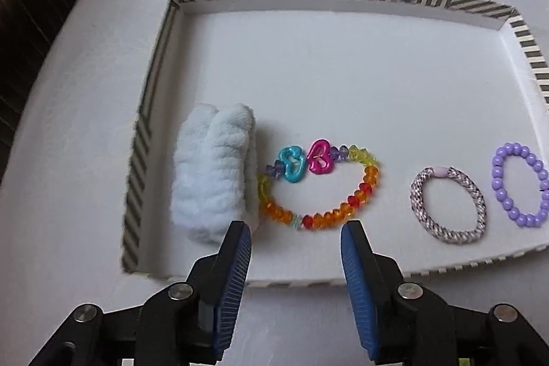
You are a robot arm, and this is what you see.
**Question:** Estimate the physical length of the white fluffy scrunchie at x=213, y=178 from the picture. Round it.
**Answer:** 0.08 m

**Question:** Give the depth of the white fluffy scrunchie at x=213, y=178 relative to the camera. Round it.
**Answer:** 0.17 m

